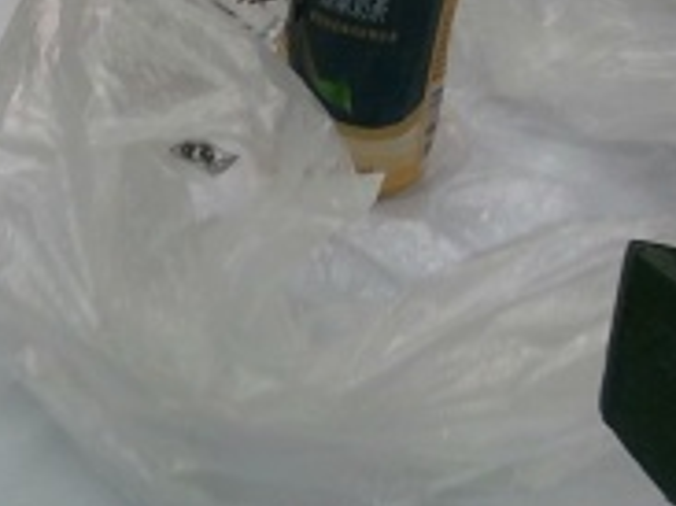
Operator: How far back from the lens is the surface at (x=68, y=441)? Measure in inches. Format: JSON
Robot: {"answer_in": 7.8}
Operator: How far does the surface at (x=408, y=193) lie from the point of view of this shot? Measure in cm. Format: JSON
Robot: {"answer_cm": 29.0}
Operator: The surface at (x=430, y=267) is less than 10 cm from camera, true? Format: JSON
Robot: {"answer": false}
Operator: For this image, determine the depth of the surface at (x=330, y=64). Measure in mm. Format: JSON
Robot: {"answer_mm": 252}
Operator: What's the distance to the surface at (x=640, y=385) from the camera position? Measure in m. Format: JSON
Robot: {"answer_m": 0.100}
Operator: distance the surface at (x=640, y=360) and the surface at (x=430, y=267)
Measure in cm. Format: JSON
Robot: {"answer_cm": 16.6}
